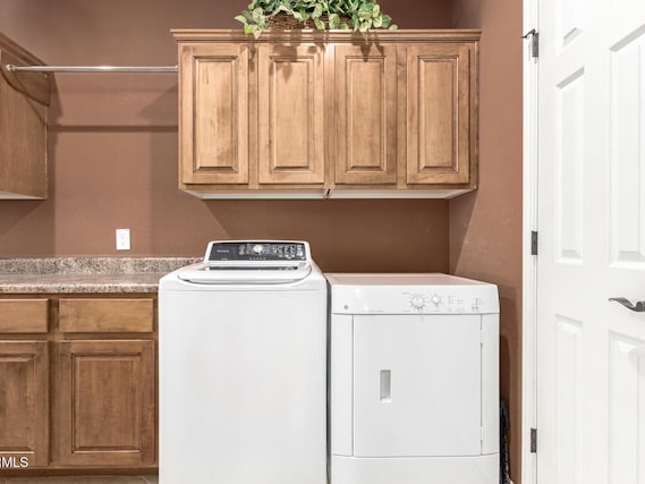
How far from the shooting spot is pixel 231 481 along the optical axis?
72.7 inches

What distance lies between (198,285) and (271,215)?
986mm

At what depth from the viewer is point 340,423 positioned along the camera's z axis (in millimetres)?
1838

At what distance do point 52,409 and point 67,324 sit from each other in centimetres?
39

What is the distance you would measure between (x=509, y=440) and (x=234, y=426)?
3.60ft

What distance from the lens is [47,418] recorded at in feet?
6.95

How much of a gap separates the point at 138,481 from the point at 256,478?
765mm

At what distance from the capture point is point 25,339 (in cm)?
211

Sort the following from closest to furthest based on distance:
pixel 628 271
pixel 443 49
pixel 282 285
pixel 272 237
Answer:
1. pixel 628 271
2. pixel 282 285
3. pixel 443 49
4. pixel 272 237

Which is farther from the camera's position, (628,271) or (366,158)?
(366,158)

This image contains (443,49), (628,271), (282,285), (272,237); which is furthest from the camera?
(272,237)

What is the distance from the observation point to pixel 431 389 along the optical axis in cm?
183

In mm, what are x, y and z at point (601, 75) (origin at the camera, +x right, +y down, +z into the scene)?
(769, -460, 1353)

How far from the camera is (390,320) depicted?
1843 mm

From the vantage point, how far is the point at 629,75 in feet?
4.05

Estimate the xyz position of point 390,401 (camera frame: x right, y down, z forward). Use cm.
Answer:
(26, 60, 183)

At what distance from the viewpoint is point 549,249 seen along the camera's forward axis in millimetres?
1655

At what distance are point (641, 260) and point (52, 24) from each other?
3.02 metres

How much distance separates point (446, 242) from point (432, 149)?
2.25 feet

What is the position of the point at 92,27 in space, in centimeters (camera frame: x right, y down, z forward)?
(-130, -121, 270)

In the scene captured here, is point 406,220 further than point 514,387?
Yes

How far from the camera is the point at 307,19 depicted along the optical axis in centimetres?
226

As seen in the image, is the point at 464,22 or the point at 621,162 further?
the point at 464,22
